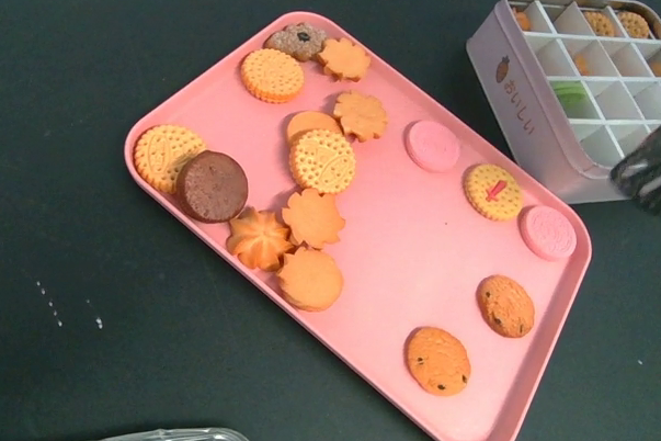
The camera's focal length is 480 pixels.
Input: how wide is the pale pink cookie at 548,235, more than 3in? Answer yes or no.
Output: no
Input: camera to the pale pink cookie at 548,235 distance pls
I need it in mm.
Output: 362mm
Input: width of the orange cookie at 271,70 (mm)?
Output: 47mm
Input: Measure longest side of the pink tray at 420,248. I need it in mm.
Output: 307mm
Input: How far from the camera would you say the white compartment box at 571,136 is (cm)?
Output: 35.1cm
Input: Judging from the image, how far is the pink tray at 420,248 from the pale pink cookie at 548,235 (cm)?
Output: 11.0cm
